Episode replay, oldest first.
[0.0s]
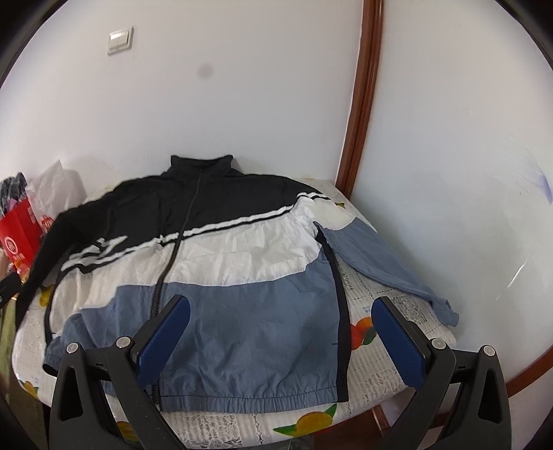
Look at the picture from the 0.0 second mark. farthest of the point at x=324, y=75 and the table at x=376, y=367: the point at x=324, y=75
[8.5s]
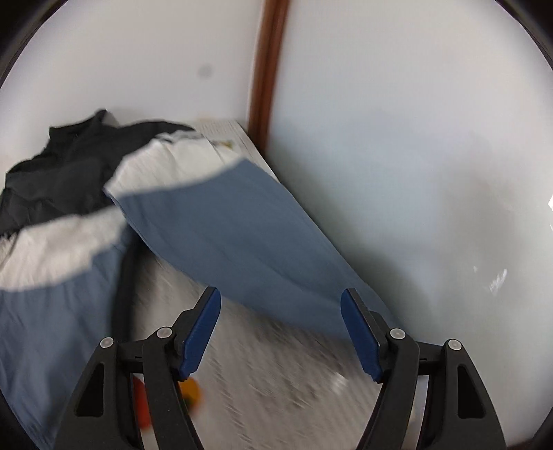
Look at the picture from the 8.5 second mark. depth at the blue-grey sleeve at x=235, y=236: 0.221 m
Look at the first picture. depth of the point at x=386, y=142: 0.547 m
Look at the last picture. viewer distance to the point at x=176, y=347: 0.064 m
